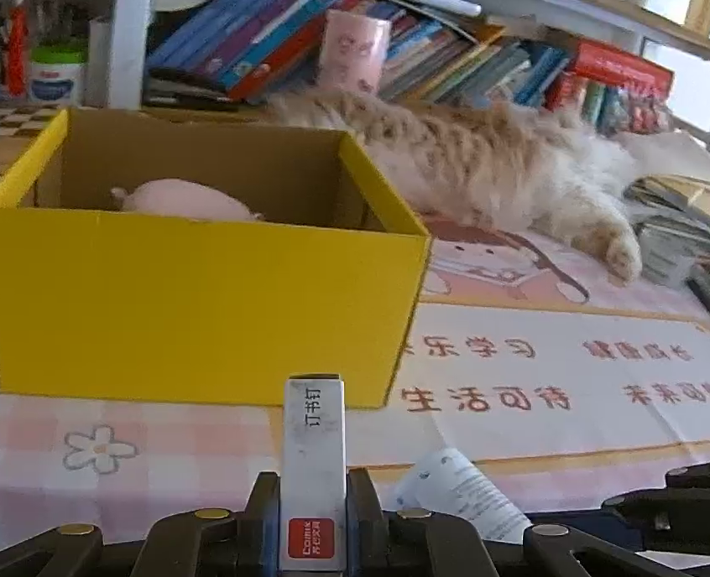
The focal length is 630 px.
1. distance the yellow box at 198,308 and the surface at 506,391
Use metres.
approx. 0.229 metres
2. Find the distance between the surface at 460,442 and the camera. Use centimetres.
approx. 37.0 centimetres
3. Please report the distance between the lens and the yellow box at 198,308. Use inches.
approx. 12.5 inches
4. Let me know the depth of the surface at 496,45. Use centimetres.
approx. 88.9 centimetres
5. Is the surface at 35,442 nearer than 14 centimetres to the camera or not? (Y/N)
N
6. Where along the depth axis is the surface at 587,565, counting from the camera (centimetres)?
approx. 8.2 centimetres
